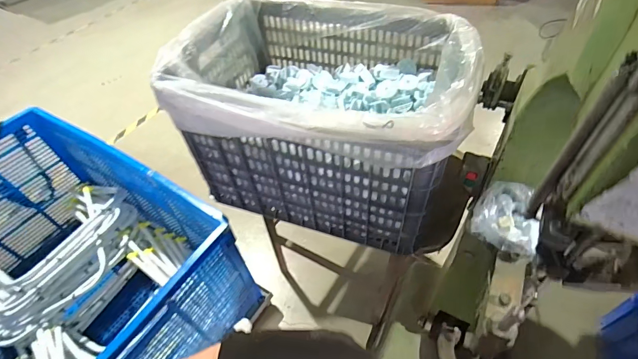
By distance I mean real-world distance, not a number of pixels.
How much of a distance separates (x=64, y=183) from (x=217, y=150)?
50.86 inches

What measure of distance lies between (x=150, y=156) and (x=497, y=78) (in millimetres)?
1648

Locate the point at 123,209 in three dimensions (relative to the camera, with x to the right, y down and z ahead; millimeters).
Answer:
(-826, 126, 1516)

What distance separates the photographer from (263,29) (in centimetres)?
100.0

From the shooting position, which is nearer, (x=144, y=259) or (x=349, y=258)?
(x=144, y=259)

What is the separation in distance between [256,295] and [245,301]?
7.3 centimetres

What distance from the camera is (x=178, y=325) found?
98.3 cm

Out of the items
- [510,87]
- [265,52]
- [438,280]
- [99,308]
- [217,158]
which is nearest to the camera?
[510,87]

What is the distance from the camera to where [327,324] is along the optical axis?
1454 millimetres

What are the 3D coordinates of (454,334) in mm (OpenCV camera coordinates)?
(464, 528, 1178)

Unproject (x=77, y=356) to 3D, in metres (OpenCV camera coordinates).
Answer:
(-0.843, 0.619, 1.262)

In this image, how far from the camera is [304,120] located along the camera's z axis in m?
0.579

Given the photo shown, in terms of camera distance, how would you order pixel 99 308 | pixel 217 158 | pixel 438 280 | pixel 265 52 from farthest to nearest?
pixel 99 308, pixel 438 280, pixel 265 52, pixel 217 158

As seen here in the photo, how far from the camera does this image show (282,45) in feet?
3.371

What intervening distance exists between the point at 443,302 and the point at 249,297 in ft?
2.299

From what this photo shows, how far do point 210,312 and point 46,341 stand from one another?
605 millimetres

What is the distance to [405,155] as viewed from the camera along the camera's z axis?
594 mm

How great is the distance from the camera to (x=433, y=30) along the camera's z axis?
0.818m

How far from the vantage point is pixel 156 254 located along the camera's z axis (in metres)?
1.403

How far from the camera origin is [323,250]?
5.492ft

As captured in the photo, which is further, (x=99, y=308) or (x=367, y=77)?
(x=99, y=308)

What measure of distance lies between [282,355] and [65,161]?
171.0 cm

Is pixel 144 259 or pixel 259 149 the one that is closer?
pixel 259 149
